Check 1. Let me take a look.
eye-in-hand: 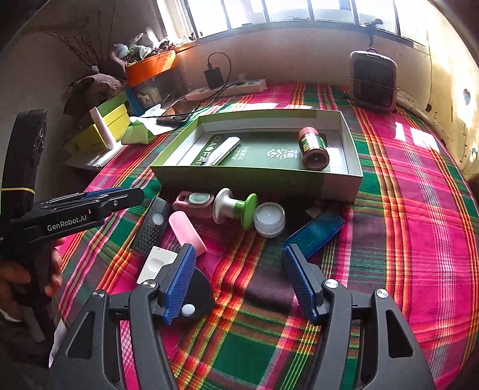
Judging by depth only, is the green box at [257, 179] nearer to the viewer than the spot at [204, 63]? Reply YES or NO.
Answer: YES.
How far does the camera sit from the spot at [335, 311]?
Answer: Approximately 55 millimeters.
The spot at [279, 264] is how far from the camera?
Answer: Approximately 141 millimeters.
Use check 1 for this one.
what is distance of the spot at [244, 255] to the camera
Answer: Approximately 153 millimeters.
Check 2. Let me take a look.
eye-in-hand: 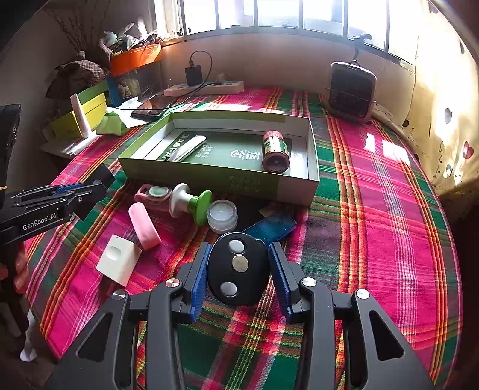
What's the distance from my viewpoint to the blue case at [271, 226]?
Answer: Approximately 153 millimeters.
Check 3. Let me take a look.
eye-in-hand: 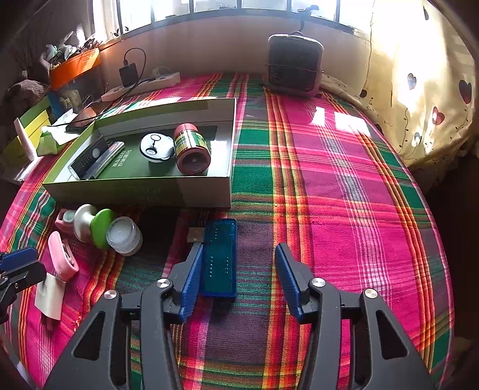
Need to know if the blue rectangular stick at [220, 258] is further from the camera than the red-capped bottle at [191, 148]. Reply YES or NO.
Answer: NO.
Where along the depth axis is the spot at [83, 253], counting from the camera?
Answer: Approximately 119 millimeters.
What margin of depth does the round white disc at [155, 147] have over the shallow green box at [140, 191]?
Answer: Approximately 43 millimeters.
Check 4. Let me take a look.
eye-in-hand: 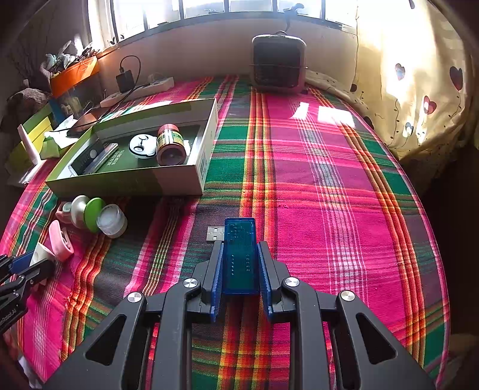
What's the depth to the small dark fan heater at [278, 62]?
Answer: Approximately 285 millimeters.
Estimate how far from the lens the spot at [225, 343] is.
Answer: Approximately 89 millimeters.
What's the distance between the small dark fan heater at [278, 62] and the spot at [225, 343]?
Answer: Approximately 422 millimeters.
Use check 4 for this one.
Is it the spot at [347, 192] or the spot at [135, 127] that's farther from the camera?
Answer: The spot at [135, 127].
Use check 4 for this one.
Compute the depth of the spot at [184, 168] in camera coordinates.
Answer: Approximately 141 millimeters.
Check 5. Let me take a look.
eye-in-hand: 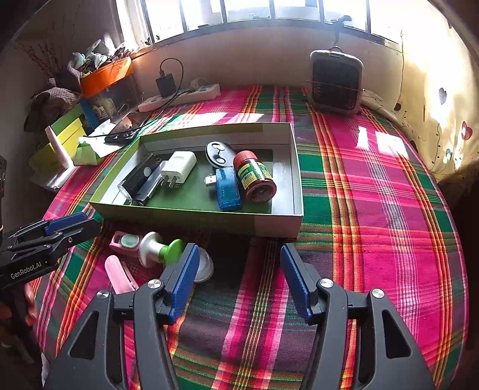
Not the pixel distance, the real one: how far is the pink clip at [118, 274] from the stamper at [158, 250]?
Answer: Approximately 48 millimeters.
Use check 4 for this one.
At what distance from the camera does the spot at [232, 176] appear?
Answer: Approximately 179 millimeters.
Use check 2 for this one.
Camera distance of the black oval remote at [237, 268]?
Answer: Approximately 102 millimeters.
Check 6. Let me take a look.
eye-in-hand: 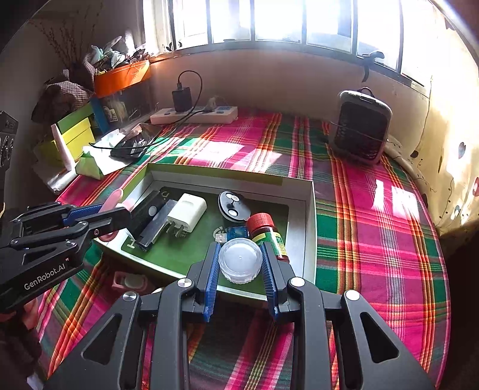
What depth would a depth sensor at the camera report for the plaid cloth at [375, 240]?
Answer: Approximately 188 millimeters.
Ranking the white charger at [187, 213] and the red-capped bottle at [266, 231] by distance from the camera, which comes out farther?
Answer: The white charger.
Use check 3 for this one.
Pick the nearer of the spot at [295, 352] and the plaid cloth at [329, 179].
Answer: The spot at [295, 352].
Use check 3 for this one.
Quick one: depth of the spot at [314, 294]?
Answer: Approximately 71 millimeters.
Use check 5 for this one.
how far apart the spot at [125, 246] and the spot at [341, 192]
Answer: Approximately 234 millimeters.
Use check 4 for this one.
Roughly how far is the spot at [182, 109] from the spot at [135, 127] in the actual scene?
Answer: Approximately 90 millimeters.
